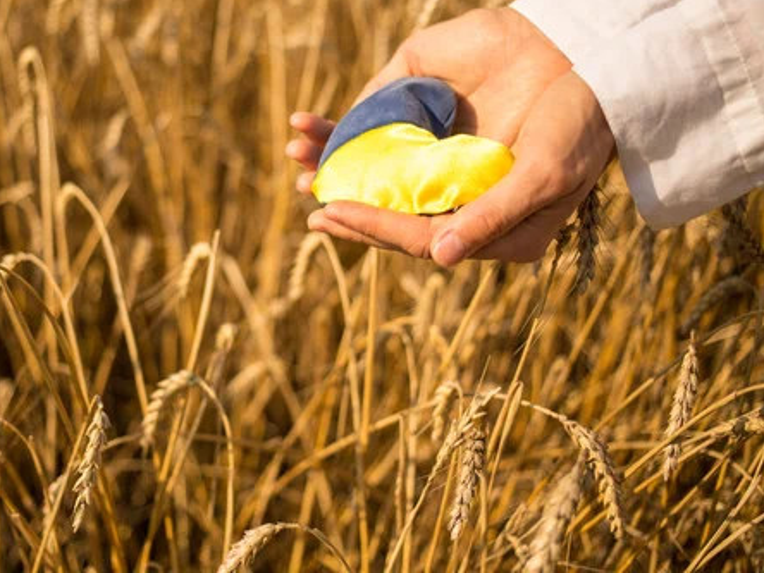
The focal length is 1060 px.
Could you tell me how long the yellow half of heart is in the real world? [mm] Around 109 millimetres long.
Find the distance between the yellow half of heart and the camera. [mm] The depth is 587 millimetres.
